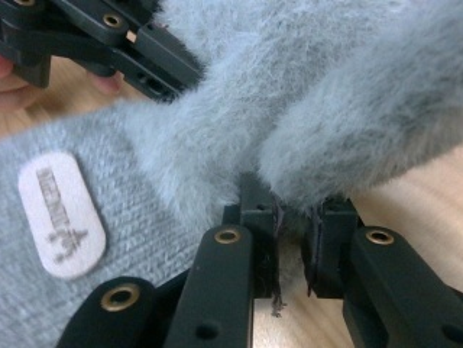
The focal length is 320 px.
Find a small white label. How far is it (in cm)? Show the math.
Location: (65, 226)
Edges: (29, 226), (93, 204)
Apparent size = √((93 - 29)² + (226 - 204)²) = 68 px
Real size ≈ 3.5 cm
Distance = focal length · real size / apparent size = 320 · 3.5 / 68 = 16.5 cm
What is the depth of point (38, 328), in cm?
13.4
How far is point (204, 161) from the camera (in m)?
0.10
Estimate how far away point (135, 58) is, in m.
0.11
